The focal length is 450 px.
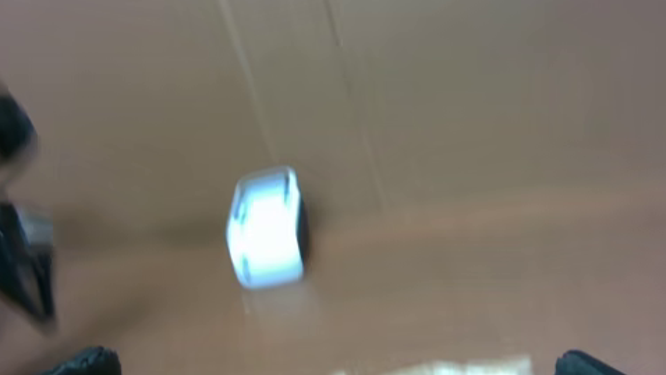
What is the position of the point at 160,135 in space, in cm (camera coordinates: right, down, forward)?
(-27.0, -8.0, 71.5)

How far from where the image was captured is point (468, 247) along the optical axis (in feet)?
1.589

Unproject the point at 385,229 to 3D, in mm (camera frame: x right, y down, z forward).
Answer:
(67, 54, 581)

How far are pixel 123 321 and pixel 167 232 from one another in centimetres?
25.8

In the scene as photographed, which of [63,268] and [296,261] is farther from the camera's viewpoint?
[63,268]

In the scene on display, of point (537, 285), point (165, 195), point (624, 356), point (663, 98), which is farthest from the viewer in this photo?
point (165, 195)

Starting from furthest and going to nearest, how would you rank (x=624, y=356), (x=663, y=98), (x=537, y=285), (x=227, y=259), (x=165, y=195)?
1. (x=165, y=195)
2. (x=227, y=259)
3. (x=663, y=98)
4. (x=537, y=285)
5. (x=624, y=356)

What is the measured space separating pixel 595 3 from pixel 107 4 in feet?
2.046

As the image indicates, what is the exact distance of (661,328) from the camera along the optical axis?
0.312 meters

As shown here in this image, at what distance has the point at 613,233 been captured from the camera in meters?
0.430

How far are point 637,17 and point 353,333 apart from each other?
0.436 metres

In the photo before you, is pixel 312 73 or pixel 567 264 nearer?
pixel 567 264

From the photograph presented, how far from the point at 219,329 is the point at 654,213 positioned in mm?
458

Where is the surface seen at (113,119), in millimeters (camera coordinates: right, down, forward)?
(-352, -109, 731)

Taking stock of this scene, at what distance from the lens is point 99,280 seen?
27.63 inches

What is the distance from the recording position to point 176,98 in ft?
2.224

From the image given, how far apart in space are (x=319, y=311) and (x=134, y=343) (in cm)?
22.0

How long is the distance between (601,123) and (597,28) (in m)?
0.106

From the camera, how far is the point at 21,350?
0.562 metres

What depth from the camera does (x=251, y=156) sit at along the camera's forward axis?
0.681 m

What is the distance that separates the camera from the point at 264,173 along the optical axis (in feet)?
2.248

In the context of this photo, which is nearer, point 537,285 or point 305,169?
point 537,285

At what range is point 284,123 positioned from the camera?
2.102 feet
